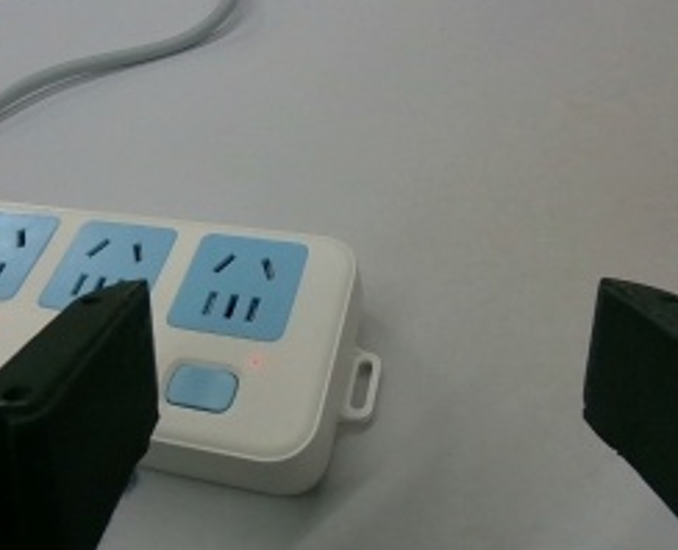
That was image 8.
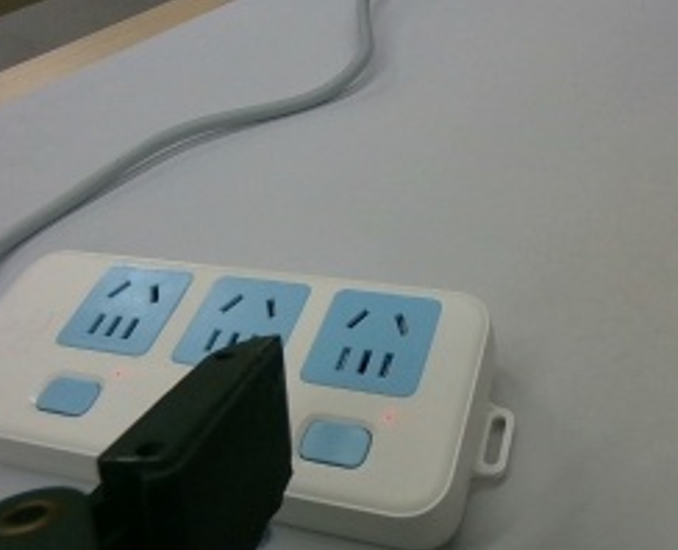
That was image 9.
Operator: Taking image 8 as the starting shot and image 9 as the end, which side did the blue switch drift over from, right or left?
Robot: left
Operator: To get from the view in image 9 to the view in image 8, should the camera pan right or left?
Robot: right
